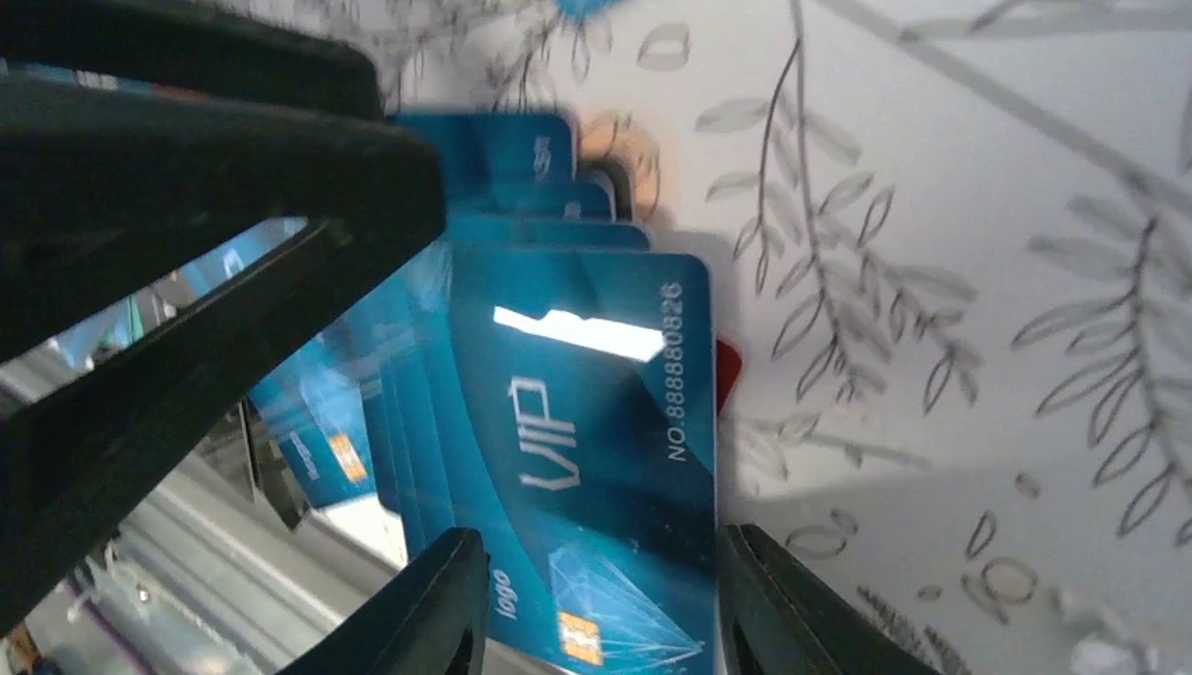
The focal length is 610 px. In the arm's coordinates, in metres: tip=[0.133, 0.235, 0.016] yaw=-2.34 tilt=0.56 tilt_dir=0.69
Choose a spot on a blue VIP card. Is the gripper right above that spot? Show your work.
Blue VIP card: pixel (568, 364)
Where the gripper would land: (631, 534)
Offset right in the image ≈ -0.011 m
Offset up in the image ≈ 0.028 m
Image right, in the arm's axes = (cos(yaw), sin(yaw)) = (cos(-2.34), sin(-2.34)) = (-0.696, -0.718)
Image up, in the arm's axes = (-sin(yaw), cos(yaw)) = (0.718, -0.696)
Move = offset right × image right + offset up × image up = -0.011 × (-0.696, -0.718) + 0.028 × (0.718, -0.696) = (0.028, -0.012) m
New position = tip + move = (0.133, 0.235) + (0.028, -0.012) = (0.161, 0.223) m
Length of the move = √(0.028² + (-0.012)²) = 0.030 m
Lined up (within 0.02 m)? 0.030 ≥ 0.02, so no
